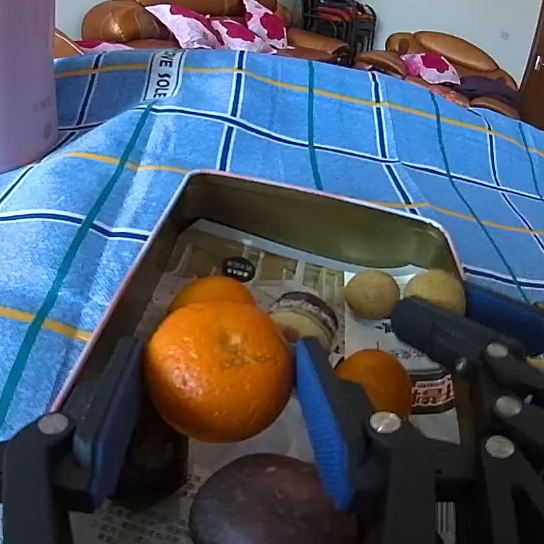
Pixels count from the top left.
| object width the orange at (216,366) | 4 cm |
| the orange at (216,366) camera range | 10 cm |
